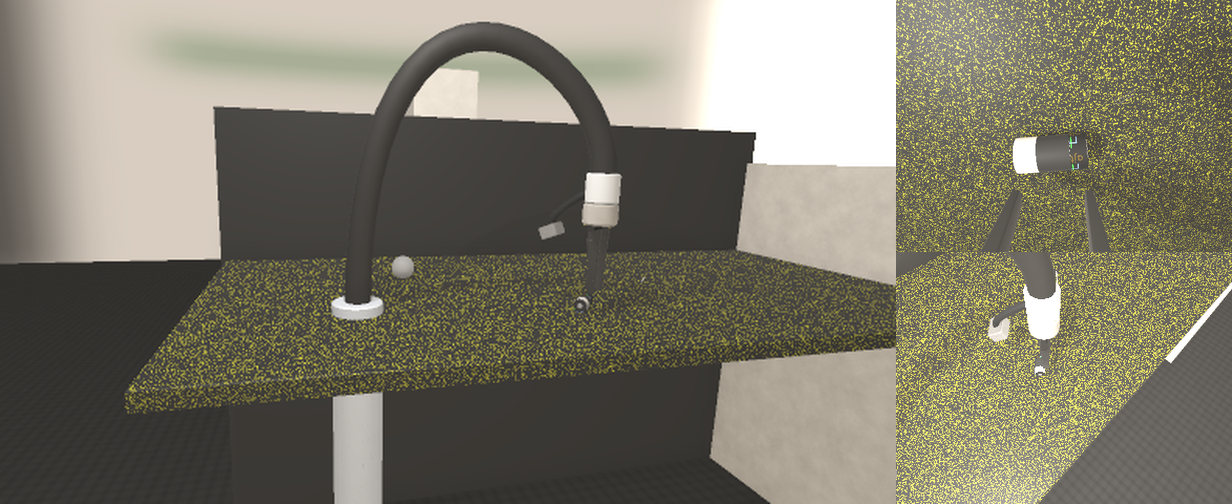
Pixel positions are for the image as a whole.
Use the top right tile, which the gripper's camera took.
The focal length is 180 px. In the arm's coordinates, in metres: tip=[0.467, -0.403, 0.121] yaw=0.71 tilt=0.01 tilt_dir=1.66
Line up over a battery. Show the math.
Battery: at (1050, 153)
Going straight down, the gripper lands at: (1056, 164)
Error right in the picture ≈ -0.001 m
Error up in the picture ≈ 0.025 m
Picture right, in the arm's axes = (cos(yaw), sin(yaw)) = (cos(0.71), sin(0.71)) = (0.758, 0.652)
Picture up, in the arm's axes = (-sin(yaw), cos(yaw)) = (-0.652, 0.758)
Move = error right × picture right + error up × picture up = -0.001 × (0.758, 0.652) + 0.025 × (-0.652, 0.758) = (-0.017, 0.018) m
Target = tip + move = (0.467, -0.403) + (-0.017, 0.018) = (0.450, -0.385) m
Distance to move = √((-0.017)² + 0.018²) = 0.025 m
Lined up before moving (within 0.02 m)? 0.025 ≥ 0.02, so no
